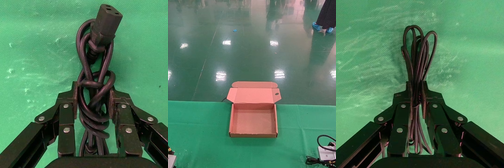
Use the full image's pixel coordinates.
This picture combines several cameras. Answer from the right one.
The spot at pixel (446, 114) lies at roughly 10.7 centimeters from the camera.
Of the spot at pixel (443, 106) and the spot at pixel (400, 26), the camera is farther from the spot at pixel (400, 26).
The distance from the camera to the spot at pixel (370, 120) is 17.2 centimeters.
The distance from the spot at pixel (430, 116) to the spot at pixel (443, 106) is 1.5 centimeters.
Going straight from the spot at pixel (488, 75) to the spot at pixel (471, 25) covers 6.4 centimeters.
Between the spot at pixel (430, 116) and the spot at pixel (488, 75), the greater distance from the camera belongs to the spot at pixel (488, 75).
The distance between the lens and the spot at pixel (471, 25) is 17.9 centimeters.
